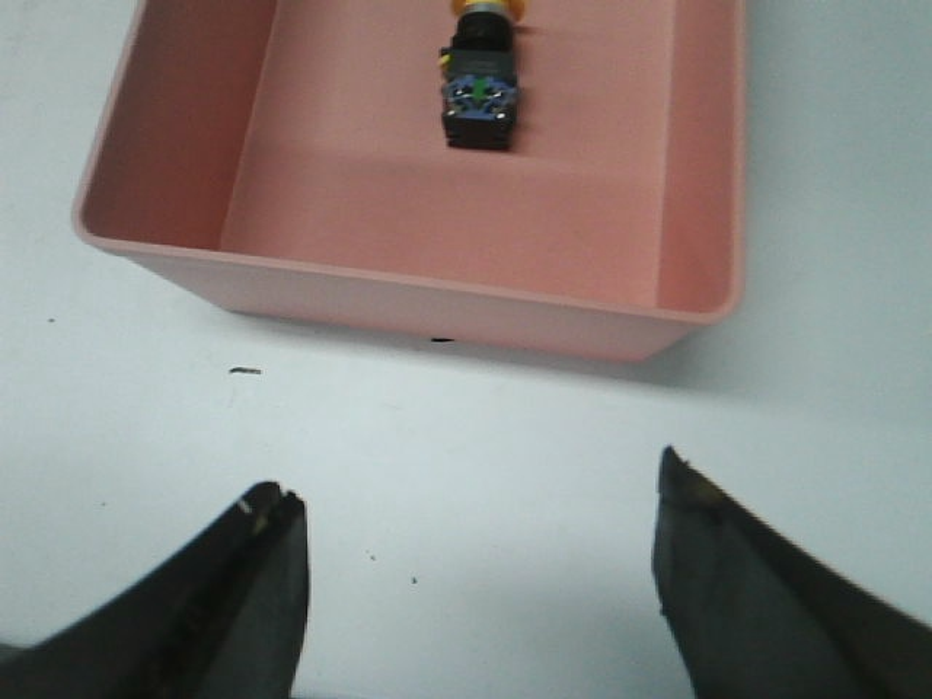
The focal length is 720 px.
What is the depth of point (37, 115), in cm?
40.0
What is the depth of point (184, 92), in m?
0.321
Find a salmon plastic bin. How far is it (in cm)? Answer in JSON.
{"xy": [273, 168], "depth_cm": 38.0}
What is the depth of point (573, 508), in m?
0.333
